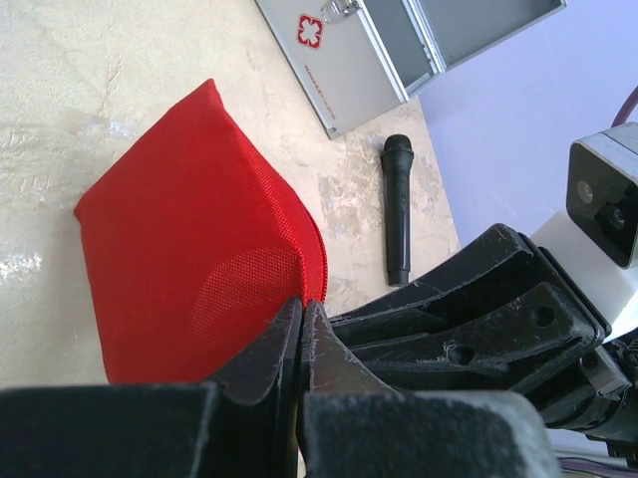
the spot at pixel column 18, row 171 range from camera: 25 centimetres.
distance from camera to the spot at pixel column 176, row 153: 19 centimetres.
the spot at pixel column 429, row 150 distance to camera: 76 centimetres.
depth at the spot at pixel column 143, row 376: 17 centimetres.
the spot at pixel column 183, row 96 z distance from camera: 36 centimetres.
